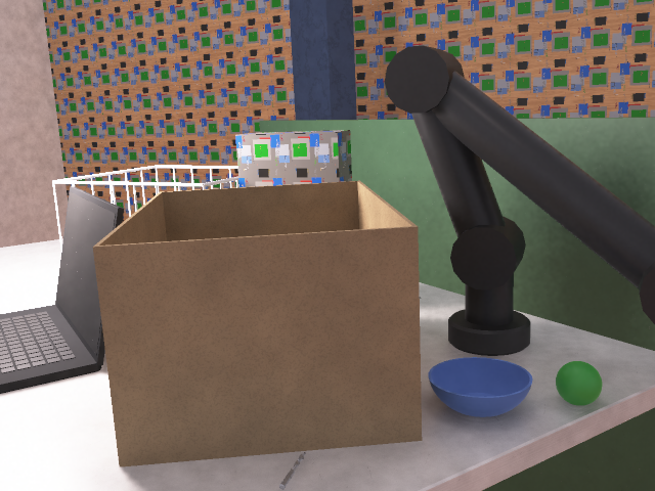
Between the bowl seen at <480, 384> and the surface at <193, 421>, the nearer to the camera turns out to be the surface at <193, 421>.
Ranking the laptop seen at <75, 314> and the ball seen at <578, 383> by depth, the farther comes out as the laptop.
The range from the camera to the surface at <342, 400> is 67cm.
Measured from the camera, the farther of the surface at <326, 361> and the surface at <60, 302> is the surface at <60, 302>.
The surface at <301, 30> lies at roughly 266cm from the camera.
In camera coordinates, the surface at <309, 273> has a depth of 64cm.
The z-distance from the camera to the surface at <324, 69> is 257cm.
Going straight from the bowl seen at <480, 384> to the ball seen at <578, 383> covers 11cm.
